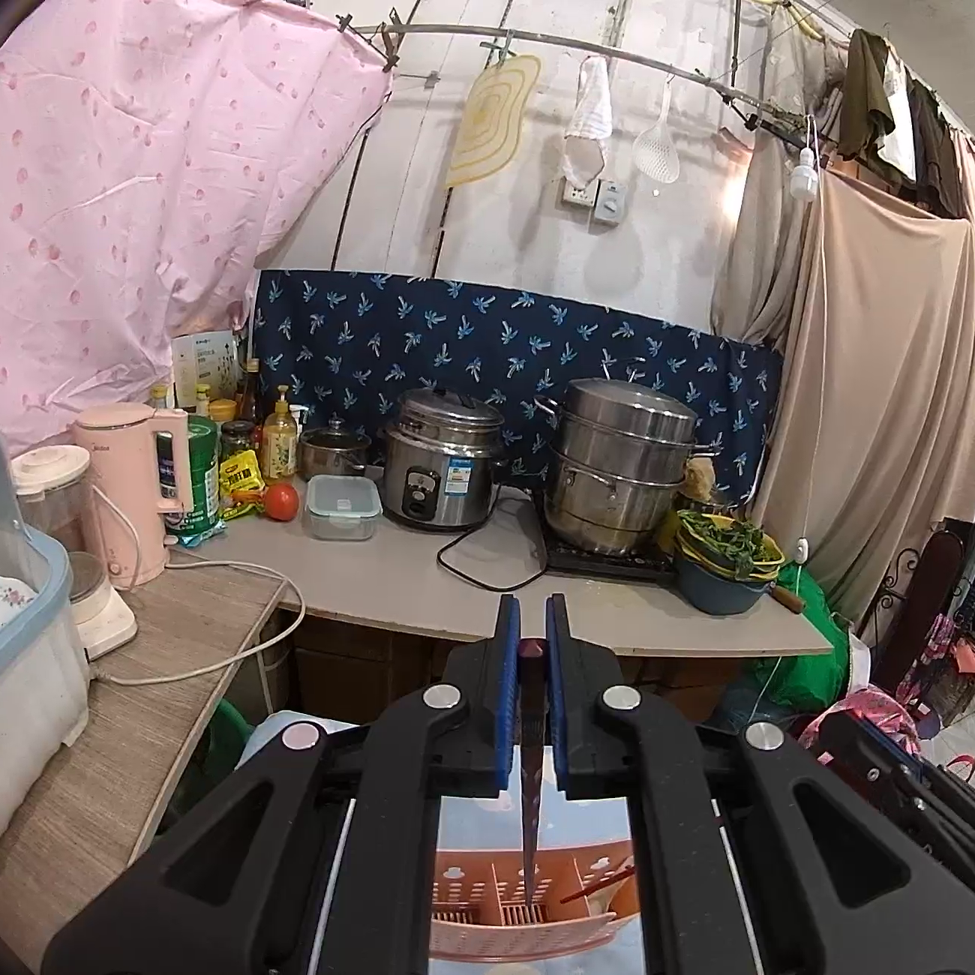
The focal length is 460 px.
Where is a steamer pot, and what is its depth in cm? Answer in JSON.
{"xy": [622, 466], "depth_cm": 84.2}
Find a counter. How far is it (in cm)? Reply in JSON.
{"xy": [397, 578], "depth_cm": 75.5}
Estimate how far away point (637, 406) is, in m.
0.81
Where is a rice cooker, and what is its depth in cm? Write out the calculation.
Pixel: (442, 469)
Edge pixels: (386, 454), (496, 467)
Size in the image = √((496 - 386)² + (467 - 454)²) = 111 px
Actual size ≈ 22.7 cm
Depth = focal length · actual size / size in the image = 460 · 22.7 / 111 = 94.1 cm
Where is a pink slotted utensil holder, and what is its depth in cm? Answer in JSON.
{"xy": [472, 882], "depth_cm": 25.9}
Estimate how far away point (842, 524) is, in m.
1.19
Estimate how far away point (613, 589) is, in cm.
88.3
